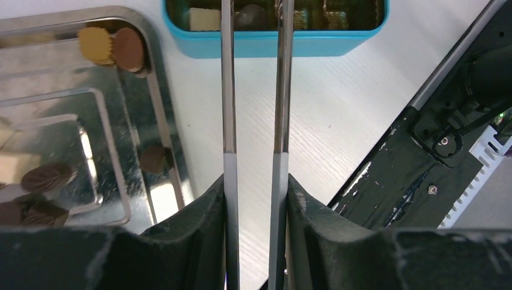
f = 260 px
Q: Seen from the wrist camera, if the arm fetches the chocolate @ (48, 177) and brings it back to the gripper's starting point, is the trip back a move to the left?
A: No.
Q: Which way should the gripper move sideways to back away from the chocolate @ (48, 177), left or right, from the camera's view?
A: Right.
